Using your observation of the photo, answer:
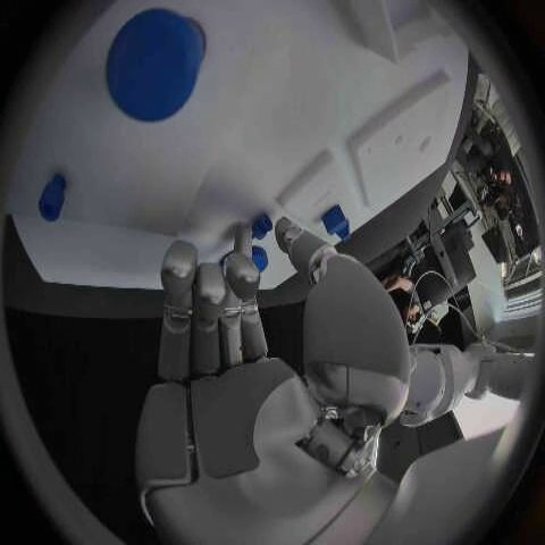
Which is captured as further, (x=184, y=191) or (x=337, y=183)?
(x=337, y=183)

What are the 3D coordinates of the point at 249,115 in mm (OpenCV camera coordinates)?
(-9, -62, 60)

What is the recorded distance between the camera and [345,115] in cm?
6.9

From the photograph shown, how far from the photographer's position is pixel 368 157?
3.73 inches

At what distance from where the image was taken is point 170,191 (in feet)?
0.220

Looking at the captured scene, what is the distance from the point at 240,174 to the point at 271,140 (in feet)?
0.086

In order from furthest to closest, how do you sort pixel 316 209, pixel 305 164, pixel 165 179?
pixel 316 209
pixel 305 164
pixel 165 179

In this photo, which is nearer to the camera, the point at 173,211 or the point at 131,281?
the point at 173,211

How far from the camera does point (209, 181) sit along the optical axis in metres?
0.084

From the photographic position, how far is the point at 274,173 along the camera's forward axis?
0.097 m

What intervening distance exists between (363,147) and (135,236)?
0.595 feet

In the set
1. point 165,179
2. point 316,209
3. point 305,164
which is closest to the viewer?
point 165,179

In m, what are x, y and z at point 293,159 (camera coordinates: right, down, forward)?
(0.017, -0.061, 0.092)

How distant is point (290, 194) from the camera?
0.368 ft

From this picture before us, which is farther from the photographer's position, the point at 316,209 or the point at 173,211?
the point at 316,209

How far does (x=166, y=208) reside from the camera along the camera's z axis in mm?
74

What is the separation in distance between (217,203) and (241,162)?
3.1 cm

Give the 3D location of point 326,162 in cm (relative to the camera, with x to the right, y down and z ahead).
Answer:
(4.1, -6.2, 9.3)

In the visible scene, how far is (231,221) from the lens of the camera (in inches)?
4.86

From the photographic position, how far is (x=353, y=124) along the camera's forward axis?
0.244 ft

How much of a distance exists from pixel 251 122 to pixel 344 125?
0.202 ft

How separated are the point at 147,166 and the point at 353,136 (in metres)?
0.127
